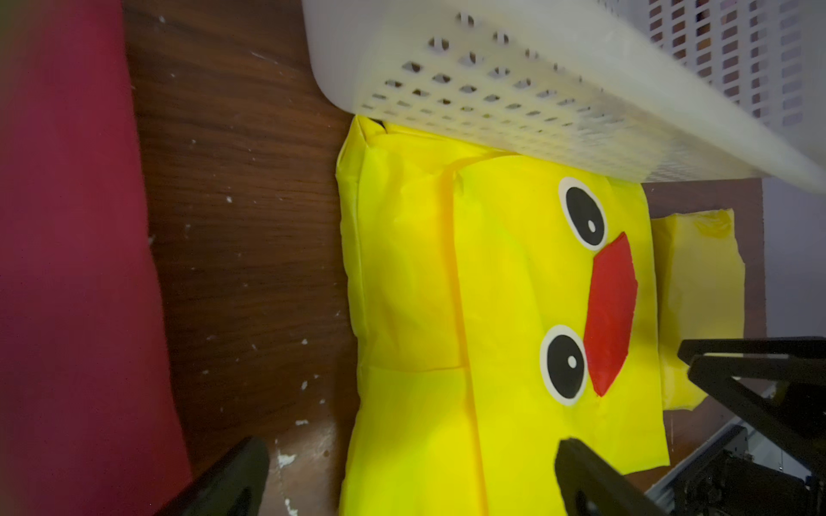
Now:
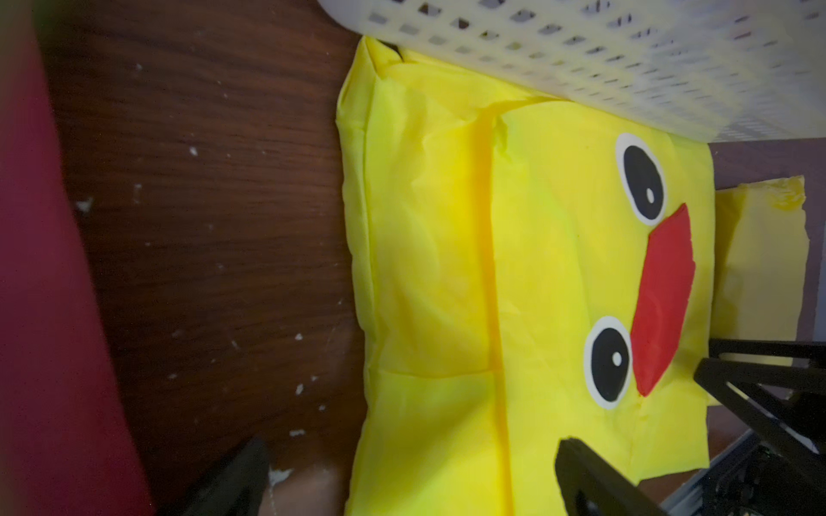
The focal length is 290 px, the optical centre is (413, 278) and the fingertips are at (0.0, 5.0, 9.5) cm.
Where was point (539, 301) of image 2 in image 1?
[498, 311]
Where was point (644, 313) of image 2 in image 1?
[594, 323]
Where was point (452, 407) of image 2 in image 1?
[430, 396]
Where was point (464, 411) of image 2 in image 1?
[439, 399]
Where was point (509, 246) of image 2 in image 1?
[470, 268]
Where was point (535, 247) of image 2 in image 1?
[492, 268]
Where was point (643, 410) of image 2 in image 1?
[602, 409]
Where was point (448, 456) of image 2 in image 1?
[426, 438]
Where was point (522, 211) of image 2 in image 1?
[480, 240]
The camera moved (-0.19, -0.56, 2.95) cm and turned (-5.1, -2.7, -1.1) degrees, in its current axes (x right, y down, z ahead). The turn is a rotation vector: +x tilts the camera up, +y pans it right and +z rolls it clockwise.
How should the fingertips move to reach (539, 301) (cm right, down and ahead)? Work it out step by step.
Same point in image 1: (498, 311)
Lens distortion: small
Corrected for the turn = (498, 311) rotated by (5.1, 2.7, 1.1) degrees = (512, 287)
Parallax in x = 512 − 539 = -27 px
Pixels from centre = 512 − 413 = 99 px
Depth = (focal length × move right − pixels from centre × move ahead) / parallax = (290 × (-0.19) − 99 × 2.95) / (-27) = (-55.1 − 292.05) / (-27) = -347.15 / (-27) = 12.9 cm
Right of the camera = (x − centre x) × depth / focal length = (539 − 413) × 12.9 / 290 = 5.6 cm
Down from the camera = (y − centre y) × depth / focal length = (301 − 278) × 12.9 / 290 = 1.0 cm
From the fingertips = (right, down, depth) − fingertips = (5.6, 1.0, 12.9) − (0.0, 5.0, 9.5) = (5.6, -4.0, 3.4) cm
Between the fingers? no
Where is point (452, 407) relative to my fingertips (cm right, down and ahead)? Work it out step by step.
Same point in image 1: (430, 396)
Lens distortion: small
Corrected for the turn = (430, 396) rotated by (5.1, 2.7, 1.1) degrees = (441, 368)
Parallax in y = 368 − 407 = -39 px
Pixels from centre = 368 − 278 = 90 px
Depth = (focal length × move down − pixels from centre × move ahead) / parallax = (290 × (-0.56) − 90 × 2.95) / (-39) = (-162.4 − 265.5) / (-39) = -427.9 / (-39) = 11.0 cm
Right of the camera ≈ 1.5 cm
Down from the camera ≈ 4.6 cm
From the fingertips = (right, down, depth) − fingertips = (1.5, 4.6, 11.0) − (0.0, 5.0, 9.5) = (1.5, -0.4, 1.5) cm
Between the fingers? no
